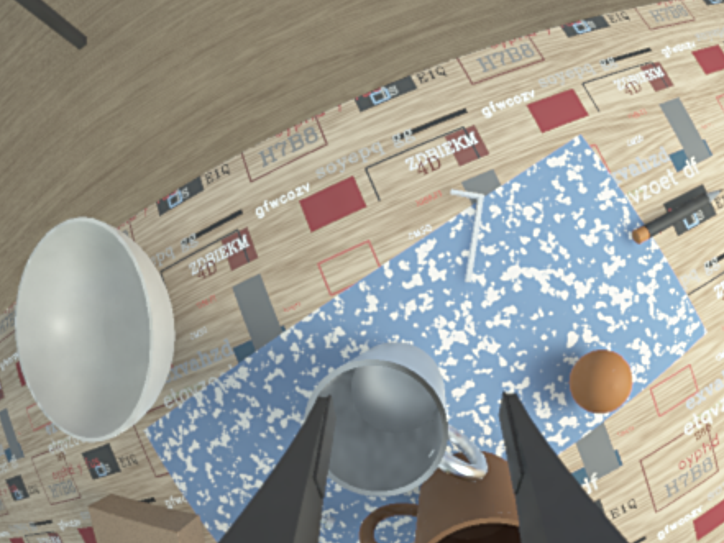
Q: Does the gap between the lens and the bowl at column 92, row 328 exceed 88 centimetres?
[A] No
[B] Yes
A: A
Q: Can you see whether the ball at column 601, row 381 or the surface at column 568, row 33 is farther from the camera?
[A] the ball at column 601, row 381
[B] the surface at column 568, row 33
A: B
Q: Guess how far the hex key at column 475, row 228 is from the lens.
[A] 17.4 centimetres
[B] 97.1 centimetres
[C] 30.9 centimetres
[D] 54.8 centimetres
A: C
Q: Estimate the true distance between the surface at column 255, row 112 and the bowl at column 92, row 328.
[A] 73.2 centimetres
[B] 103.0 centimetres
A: B
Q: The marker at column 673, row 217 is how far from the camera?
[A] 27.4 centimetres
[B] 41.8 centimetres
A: A
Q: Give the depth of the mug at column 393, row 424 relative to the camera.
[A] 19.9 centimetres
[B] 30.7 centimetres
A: B
